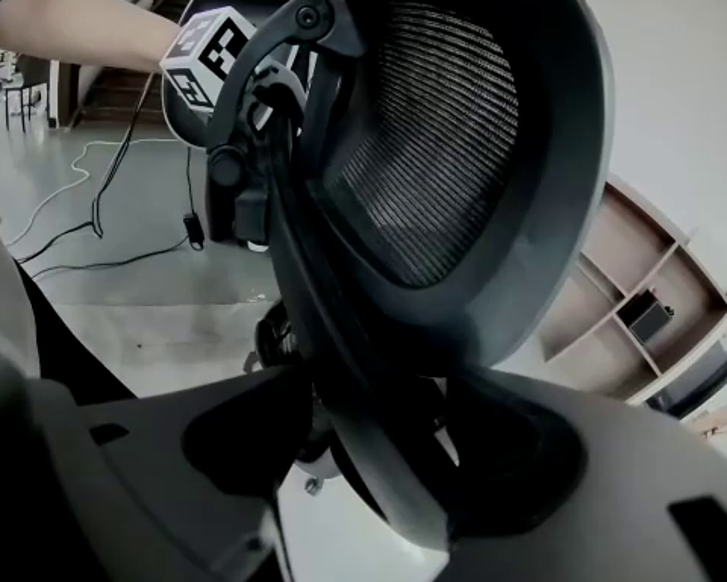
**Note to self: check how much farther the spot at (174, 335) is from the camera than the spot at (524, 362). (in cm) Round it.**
17 centimeters

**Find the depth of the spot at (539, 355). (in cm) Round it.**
69 centimeters

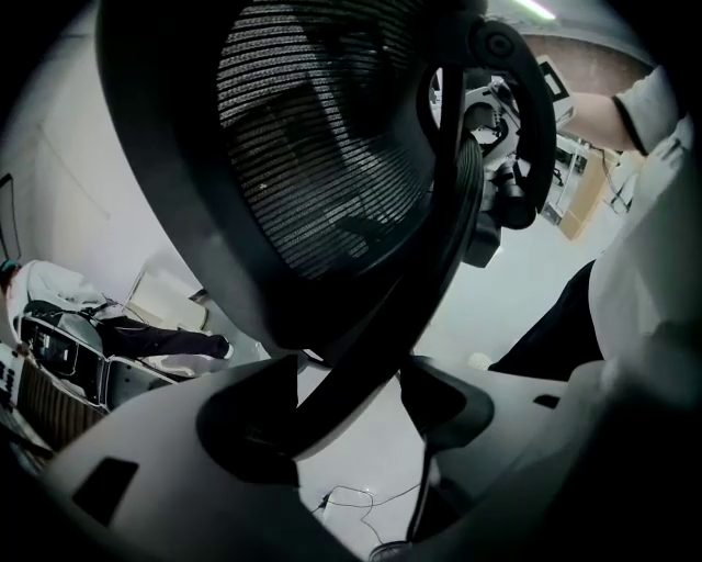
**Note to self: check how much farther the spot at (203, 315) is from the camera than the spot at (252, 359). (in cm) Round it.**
31 centimeters

